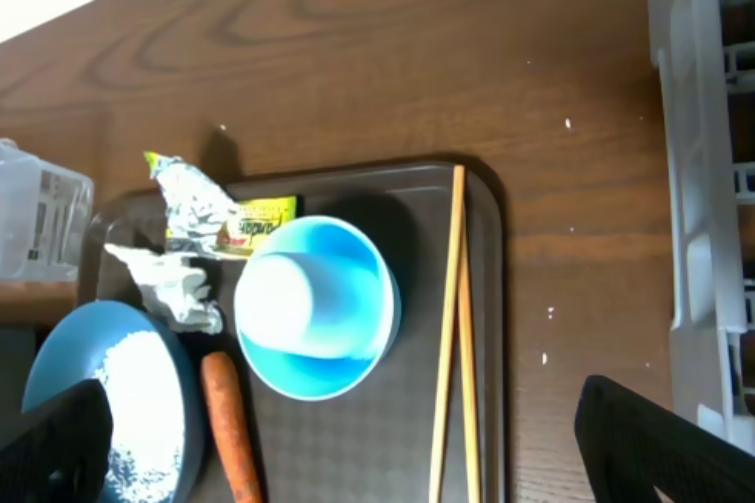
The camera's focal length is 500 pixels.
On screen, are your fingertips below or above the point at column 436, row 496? Above
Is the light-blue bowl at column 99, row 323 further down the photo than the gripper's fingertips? No
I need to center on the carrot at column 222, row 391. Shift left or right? Left
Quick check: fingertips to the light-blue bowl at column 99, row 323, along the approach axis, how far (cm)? 30.3 cm
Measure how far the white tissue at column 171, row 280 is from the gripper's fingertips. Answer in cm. 36.2 cm
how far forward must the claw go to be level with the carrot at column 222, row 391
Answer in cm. 22.2 cm
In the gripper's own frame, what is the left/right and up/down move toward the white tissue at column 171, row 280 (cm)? 14.0 cm left / 14.0 cm down
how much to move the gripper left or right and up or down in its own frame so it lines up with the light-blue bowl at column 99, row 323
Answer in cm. 21.3 cm left / 18.6 cm down
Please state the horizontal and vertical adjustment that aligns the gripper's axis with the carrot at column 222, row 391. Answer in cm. 8.5 cm left / 19.0 cm down
